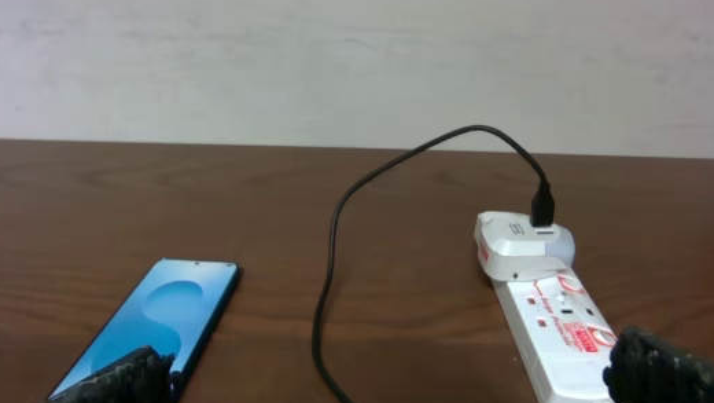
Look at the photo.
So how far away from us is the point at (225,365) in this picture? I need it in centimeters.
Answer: Its depth is about 29.4 cm.
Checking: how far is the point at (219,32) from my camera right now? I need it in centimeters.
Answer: 55.2 cm from the camera.
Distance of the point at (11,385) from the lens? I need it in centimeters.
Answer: Looks like 27.9 cm.
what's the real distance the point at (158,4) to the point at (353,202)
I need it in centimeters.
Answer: That's roughly 33.3 cm.
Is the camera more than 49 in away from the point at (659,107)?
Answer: no
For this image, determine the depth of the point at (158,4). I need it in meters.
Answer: About 0.540 m from the camera.
